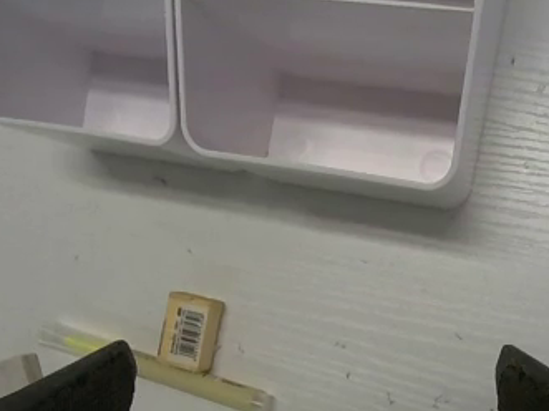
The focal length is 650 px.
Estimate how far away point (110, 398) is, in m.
0.134
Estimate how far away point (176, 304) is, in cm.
28.8
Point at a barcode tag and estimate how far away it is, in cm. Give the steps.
Location: (186, 340)
Endpoints: (183, 360), (193, 305)
Span in pixels = √((193 - 183)² + (360 - 305)²) = 56 px
Actual span ≈ 2.5 cm
Depth = focal length × actual span / span in pixels = 650 × 2.5 / 56 = 29.0 cm
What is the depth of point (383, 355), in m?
0.277
